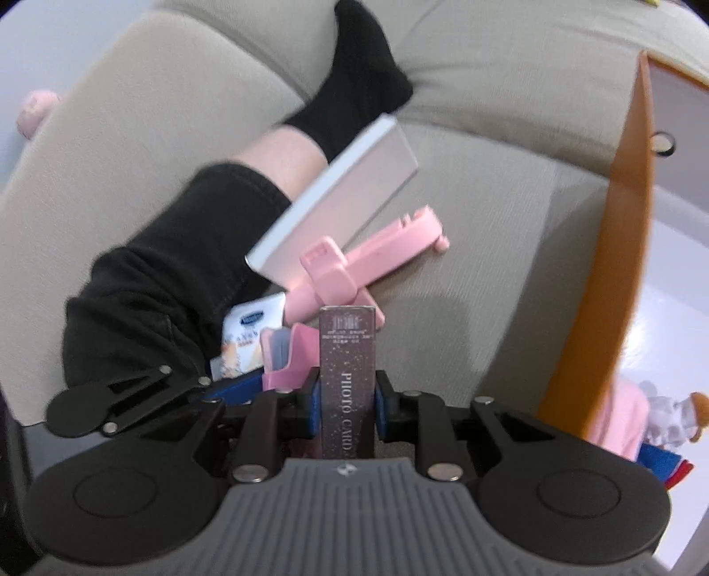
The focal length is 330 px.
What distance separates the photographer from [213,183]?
242 mm

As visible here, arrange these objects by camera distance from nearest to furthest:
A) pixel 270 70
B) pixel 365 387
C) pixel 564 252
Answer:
pixel 365 387
pixel 564 252
pixel 270 70

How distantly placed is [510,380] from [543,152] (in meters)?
0.196

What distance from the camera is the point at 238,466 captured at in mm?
58

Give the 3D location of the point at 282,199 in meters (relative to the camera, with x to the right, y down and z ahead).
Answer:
(-0.062, -0.089, 0.256)

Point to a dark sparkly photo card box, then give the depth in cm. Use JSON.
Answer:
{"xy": [348, 377], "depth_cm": 11.8}

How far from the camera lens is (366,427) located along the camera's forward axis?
0.384ft

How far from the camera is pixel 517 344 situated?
199 millimetres

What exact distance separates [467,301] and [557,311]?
6.5cm

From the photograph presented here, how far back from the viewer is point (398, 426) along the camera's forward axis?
3.68 inches

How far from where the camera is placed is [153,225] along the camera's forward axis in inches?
8.93

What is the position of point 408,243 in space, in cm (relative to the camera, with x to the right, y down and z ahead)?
(3.3, -4.2, 21.0)

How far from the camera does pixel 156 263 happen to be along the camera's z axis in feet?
0.699

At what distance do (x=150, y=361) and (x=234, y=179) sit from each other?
0.522ft

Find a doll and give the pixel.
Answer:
(673,417)

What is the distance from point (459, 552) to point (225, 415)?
71 millimetres

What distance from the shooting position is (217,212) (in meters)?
0.240

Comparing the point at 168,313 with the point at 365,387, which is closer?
the point at 365,387

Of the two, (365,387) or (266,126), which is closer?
(365,387)
